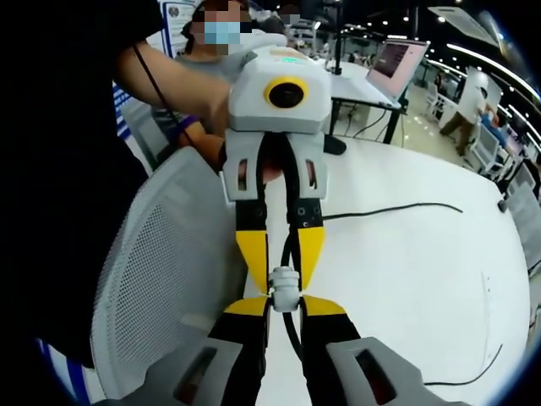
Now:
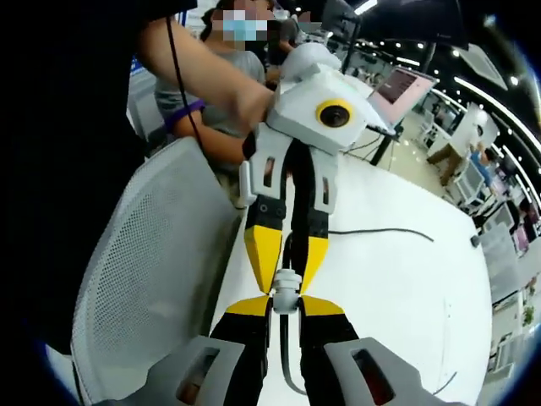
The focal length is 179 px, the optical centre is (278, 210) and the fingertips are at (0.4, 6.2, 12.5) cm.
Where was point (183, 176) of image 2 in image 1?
[188, 185]
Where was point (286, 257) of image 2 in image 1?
[287, 251]
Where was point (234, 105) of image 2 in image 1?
[208, 113]
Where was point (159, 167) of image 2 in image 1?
[162, 180]
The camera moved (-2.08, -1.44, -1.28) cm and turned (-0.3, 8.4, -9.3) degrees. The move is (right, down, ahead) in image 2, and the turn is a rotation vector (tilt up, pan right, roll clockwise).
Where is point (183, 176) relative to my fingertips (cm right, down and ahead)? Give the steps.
Match in image 1: (188, 185)
Lens distortion: too large to triangulate
Depth: about 24.4 cm
Right of the camera: about -14.6 cm
Down from the camera: about -5.2 cm
From the fingertips = (right, down, depth) - fingertips = (-14.6, -5.2, 24.4) - (0.4, 6.2, 12.5) = (-15.0, -11.4, 11.9) cm
Would the fingertips close on that exact spot? no
